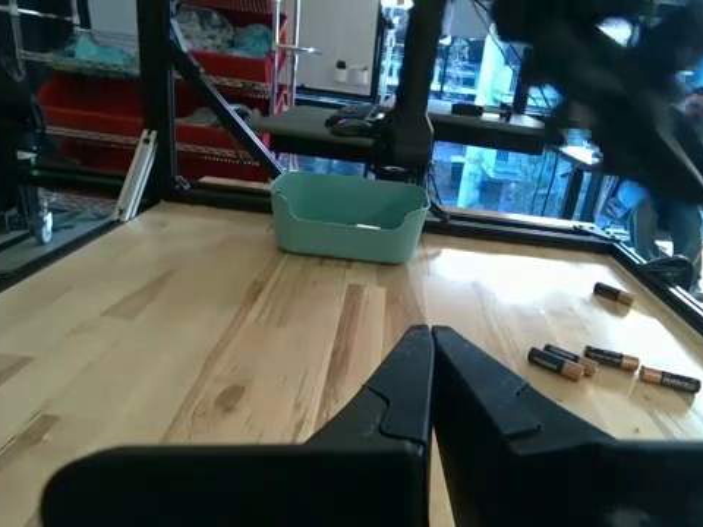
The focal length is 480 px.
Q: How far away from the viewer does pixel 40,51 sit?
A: It's roughly 2.540 m from the lens.
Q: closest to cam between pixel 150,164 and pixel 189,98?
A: I'd say pixel 150,164.
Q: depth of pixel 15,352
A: 0.382 m from the camera.
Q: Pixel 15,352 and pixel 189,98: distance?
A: Just about 2.199 m.
